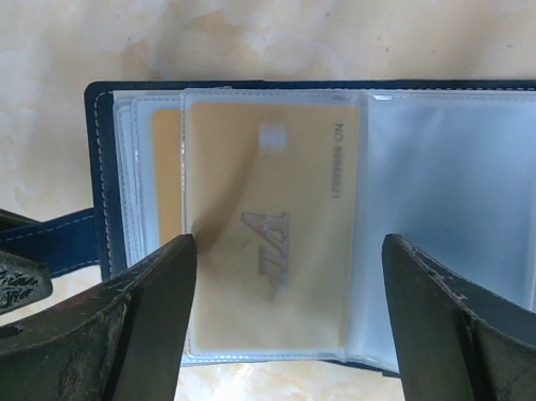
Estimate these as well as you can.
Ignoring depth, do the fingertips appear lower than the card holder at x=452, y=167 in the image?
yes
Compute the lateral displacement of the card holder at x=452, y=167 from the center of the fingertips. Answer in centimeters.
5.1 cm to the right
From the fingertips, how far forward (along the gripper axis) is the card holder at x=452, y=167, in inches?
0.6 in
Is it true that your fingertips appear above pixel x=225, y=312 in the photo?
yes
